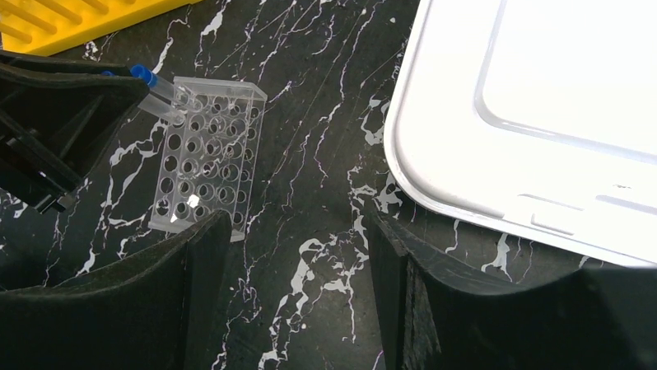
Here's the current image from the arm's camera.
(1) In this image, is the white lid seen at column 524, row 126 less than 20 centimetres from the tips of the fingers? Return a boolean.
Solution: true
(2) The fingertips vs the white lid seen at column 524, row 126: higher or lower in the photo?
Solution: lower
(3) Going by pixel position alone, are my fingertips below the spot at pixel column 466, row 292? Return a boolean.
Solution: false
